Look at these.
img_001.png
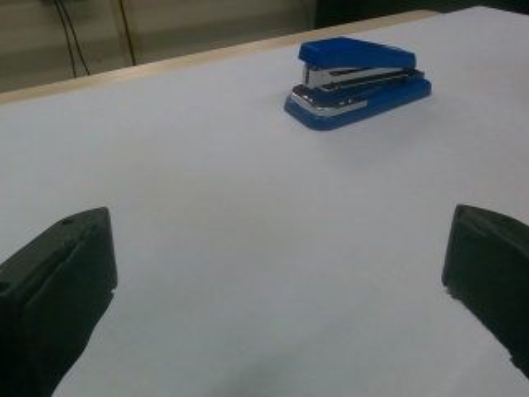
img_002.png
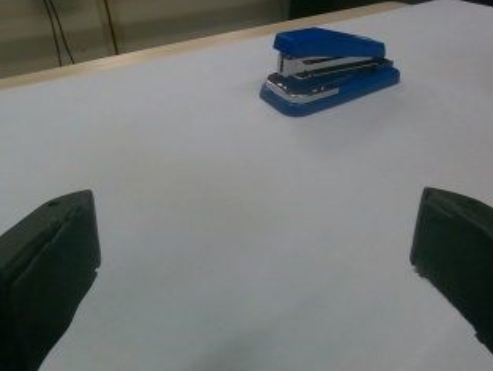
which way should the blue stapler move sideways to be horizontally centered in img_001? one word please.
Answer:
left
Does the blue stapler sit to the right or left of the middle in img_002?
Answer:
right
